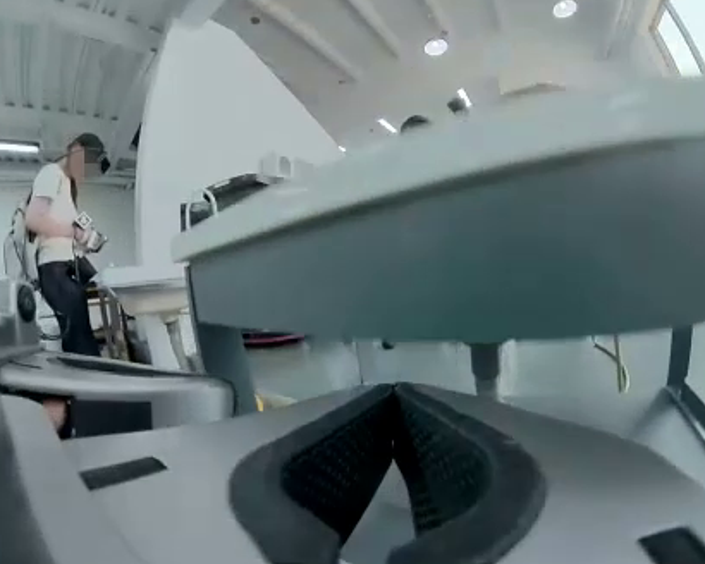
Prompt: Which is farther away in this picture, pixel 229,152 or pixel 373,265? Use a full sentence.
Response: Of pixel 229,152 and pixel 373,265, the one farther from the camera is pixel 229,152.

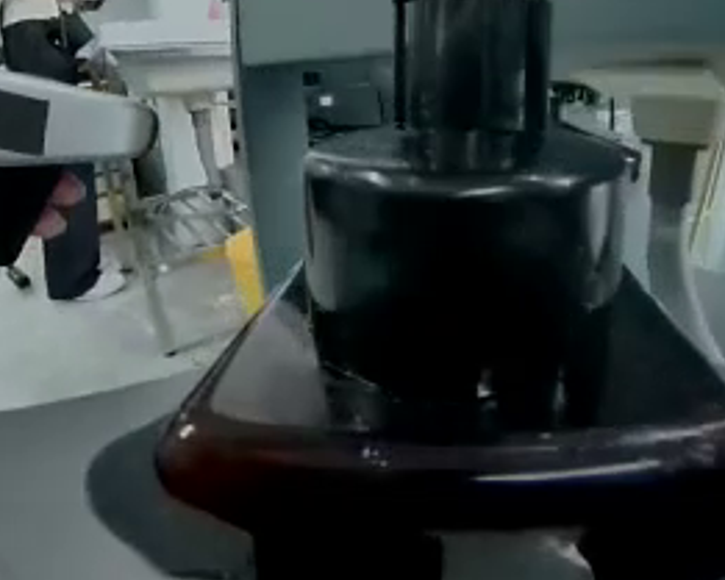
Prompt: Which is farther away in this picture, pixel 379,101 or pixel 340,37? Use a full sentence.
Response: Of pixel 379,101 and pixel 340,37, the one farther from the camera is pixel 379,101.

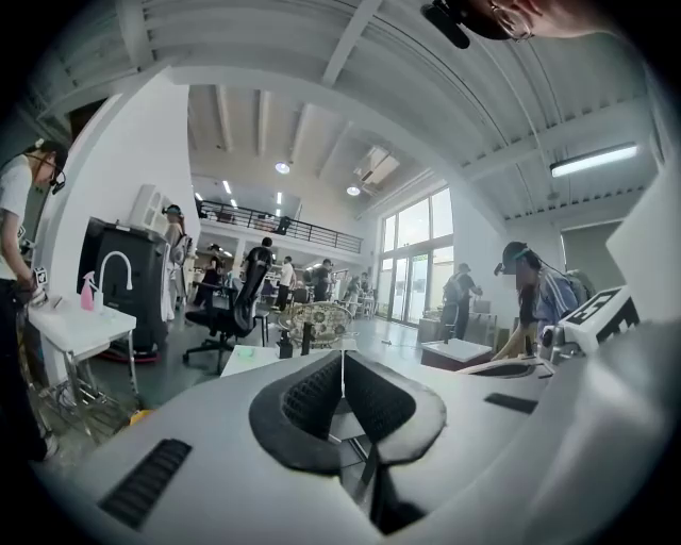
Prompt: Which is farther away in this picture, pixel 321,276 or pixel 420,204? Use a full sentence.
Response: Of pixel 321,276 and pixel 420,204, the one farther from the camera is pixel 420,204.

